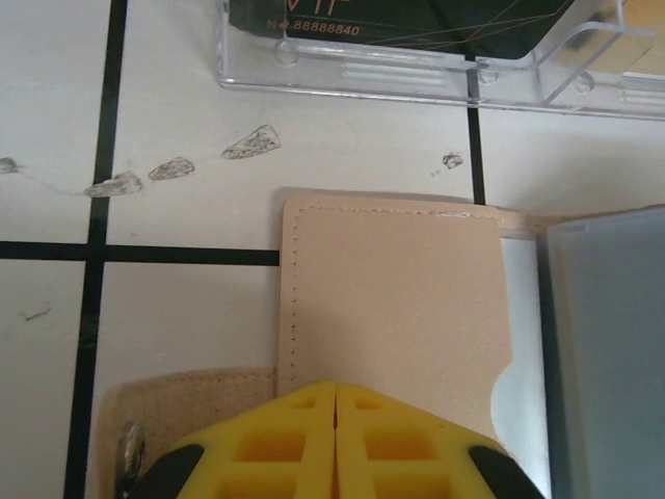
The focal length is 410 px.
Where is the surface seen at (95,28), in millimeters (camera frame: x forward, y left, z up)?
(100, 58, 55)

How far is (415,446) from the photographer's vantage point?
0.071 meters

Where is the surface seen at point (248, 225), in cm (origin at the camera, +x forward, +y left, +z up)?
(10.1, 2.0, 0.7)

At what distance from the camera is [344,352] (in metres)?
0.098

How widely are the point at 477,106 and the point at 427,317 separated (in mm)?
67

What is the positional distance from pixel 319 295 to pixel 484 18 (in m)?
0.088

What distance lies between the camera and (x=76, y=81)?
97 mm

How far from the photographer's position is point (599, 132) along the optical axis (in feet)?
0.443

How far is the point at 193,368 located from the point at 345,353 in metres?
0.035

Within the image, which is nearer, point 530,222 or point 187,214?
point 187,214

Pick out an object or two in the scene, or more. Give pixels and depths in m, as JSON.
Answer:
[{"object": "pale whitish strip", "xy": [520, 333], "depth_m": 0.115}, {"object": "black block", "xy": [416, 21], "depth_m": 0.110}]

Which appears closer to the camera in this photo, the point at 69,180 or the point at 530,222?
the point at 69,180

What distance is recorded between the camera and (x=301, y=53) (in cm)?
11.3

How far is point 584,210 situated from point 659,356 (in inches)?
2.03

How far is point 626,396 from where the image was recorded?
96 mm

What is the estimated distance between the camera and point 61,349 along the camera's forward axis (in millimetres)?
87

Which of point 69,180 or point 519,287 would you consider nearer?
point 69,180

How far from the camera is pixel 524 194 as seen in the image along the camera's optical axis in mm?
123
